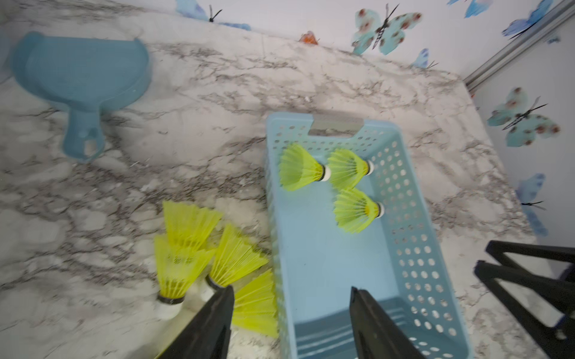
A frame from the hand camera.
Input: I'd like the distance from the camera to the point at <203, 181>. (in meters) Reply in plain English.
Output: In this image, the depth of the point at <203, 181> is roughly 0.283 m.
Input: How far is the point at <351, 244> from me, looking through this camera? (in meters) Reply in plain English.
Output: The camera sees the point at <351, 244> at a depth of 0.316 m.
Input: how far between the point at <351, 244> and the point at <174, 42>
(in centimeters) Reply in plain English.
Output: The point at <351, 244> and the point at <174, 42> are 43.3 cm apart.
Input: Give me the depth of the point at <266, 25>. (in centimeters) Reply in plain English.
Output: In this image, the depth of the point at <266, 25> is roughly 40.0 cm.
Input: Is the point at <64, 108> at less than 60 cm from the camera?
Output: yes
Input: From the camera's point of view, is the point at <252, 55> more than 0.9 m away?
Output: no
